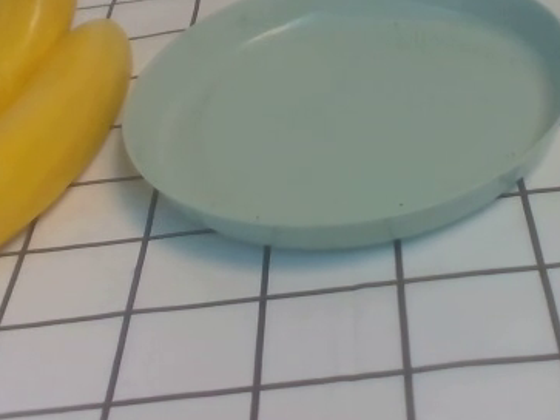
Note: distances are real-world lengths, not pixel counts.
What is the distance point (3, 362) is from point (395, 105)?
0.186m

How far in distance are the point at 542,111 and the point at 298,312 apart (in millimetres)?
136

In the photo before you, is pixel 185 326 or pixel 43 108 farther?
pixel 43 108

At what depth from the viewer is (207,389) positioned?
299 millimetres

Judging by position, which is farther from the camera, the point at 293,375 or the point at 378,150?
the point at 378,150

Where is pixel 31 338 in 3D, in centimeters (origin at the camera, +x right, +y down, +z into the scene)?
(-8.5, 4.5, 33.2)

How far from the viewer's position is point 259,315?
0.320 m

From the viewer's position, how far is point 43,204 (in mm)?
376

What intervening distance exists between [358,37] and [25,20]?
0.150 meters

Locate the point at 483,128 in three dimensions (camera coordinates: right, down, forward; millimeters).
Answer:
(82, -33, 374)

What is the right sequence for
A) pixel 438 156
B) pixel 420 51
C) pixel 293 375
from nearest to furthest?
pixel 293 375
pixel 438 156
pixel 420 51

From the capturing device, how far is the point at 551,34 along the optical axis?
396 millimetres

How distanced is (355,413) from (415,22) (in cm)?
23.0

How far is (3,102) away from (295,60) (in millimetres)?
129

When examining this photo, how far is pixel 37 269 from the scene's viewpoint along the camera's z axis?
14.21 inches

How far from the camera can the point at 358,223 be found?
323 millimetres

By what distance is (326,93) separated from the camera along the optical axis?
0.415m

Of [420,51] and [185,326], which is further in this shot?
[420,51]

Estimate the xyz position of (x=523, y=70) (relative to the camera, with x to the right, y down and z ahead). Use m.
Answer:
(0.105, -0.060, 0.398)

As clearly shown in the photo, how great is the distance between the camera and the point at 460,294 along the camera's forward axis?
12.19 inches

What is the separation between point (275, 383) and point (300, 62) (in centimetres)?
19.1

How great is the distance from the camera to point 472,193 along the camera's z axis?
0.326 m

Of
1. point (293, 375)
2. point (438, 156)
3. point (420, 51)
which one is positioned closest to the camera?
point (293, 375)
